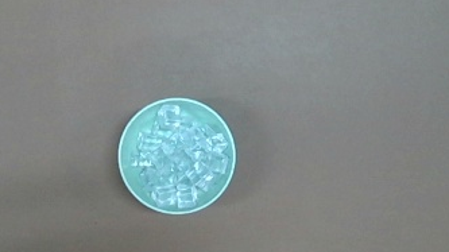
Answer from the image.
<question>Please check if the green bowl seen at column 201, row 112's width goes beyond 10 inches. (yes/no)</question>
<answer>no</answer>
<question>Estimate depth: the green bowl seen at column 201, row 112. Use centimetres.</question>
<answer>60.6 centimetres</answer>
